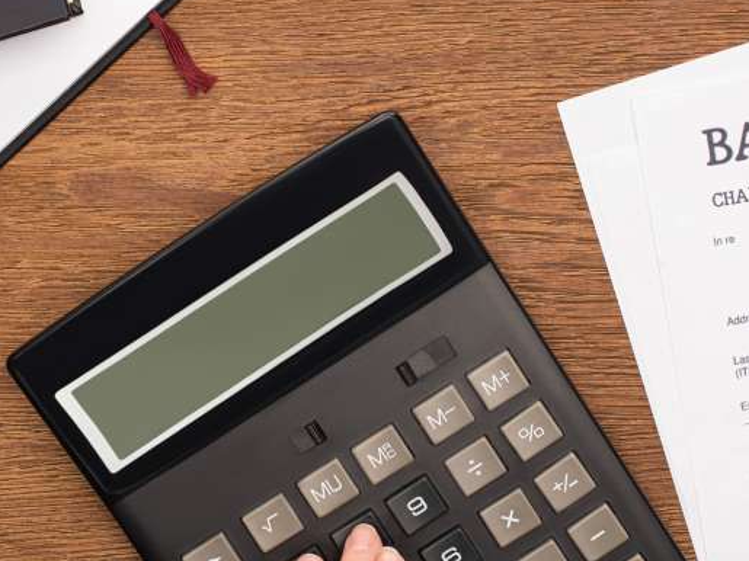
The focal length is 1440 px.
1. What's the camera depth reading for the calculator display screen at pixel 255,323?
50.4 cm
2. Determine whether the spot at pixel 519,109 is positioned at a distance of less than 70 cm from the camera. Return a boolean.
true
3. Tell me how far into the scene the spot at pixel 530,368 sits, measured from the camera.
50.3 cm
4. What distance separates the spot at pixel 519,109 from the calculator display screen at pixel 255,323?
12.3 cm
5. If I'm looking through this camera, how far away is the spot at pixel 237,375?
50.5 cm
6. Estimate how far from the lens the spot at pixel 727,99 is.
52.2 cm
